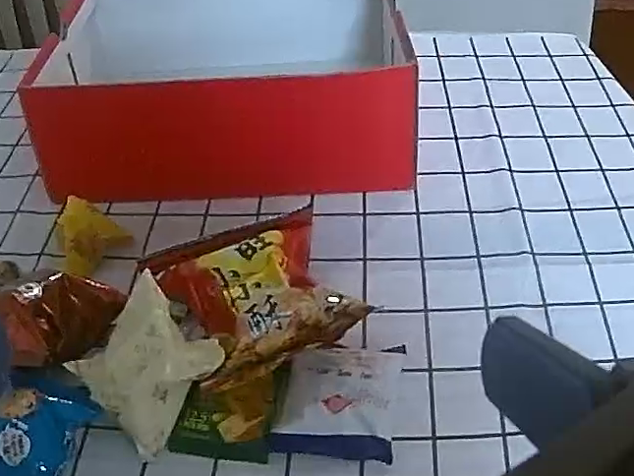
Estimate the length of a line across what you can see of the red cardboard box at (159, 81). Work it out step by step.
Physical size: about 27.4 cm
Opposite edges: (20, 89), (417, 69)
Size in pixels = sqrt((417 - 20)^2 + (89 - 69)^2) = 398 px
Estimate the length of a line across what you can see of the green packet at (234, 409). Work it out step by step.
Physical size: about 4.9 cm
Opposite edges: (187, 399), (275, 418)
Size in pixels = sqrt((275 - 187)^2 + (418 - 399)^2) = 90 px
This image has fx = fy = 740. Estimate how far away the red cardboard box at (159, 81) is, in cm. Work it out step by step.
Depth = focal length * physical size / size in pixels = 740 * 27.4 / 398 = 50.9 cm
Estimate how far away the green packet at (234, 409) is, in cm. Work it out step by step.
Depth = focal length * physical size / size in pixels = 740 * 4.9 / 90 = 40.3 cm
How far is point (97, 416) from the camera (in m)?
0.38
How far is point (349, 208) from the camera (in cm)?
53.2
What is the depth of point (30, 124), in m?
0.52
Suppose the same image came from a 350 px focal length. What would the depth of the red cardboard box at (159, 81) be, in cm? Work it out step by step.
Depth = focal length * physical size / size in pixels = 350 * 27.4 / 398 = 24.1 cm
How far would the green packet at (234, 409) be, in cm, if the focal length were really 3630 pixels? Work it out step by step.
Depth = focal length * physical size / size in pixels = 3630 * 4.9 / 90 = 197.6 cm
